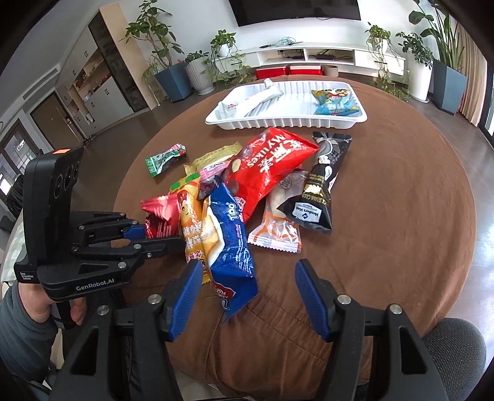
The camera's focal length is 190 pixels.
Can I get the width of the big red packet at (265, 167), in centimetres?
Around 5.3 cm.
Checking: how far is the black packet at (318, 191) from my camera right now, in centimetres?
Around 15.5 cm.
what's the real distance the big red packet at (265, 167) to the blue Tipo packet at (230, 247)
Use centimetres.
Around 8.0 cm.
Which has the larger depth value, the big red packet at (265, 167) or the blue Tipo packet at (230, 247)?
The big red packet.
